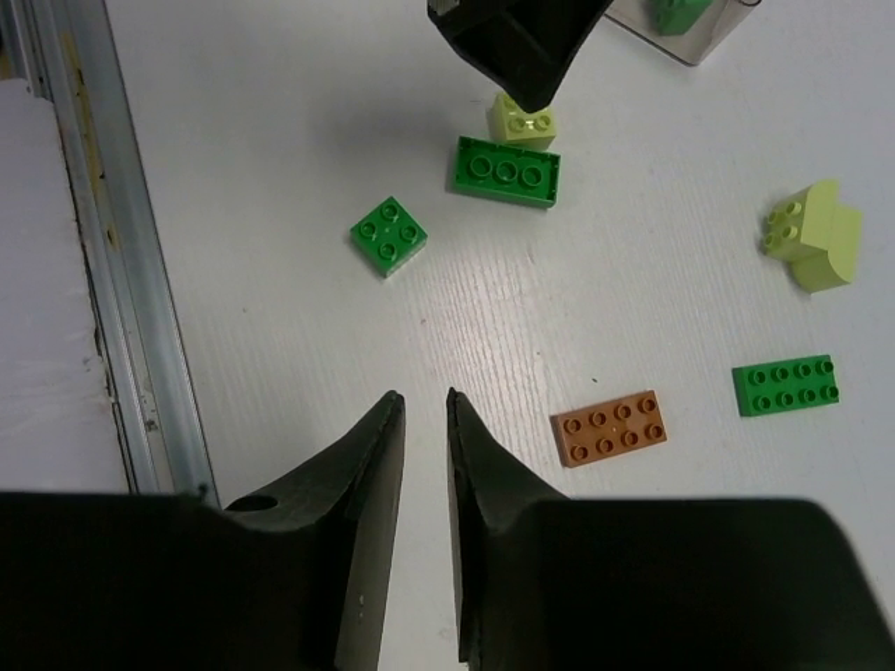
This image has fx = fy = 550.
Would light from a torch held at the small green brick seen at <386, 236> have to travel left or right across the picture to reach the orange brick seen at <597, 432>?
right

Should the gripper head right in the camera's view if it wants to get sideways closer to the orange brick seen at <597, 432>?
yes

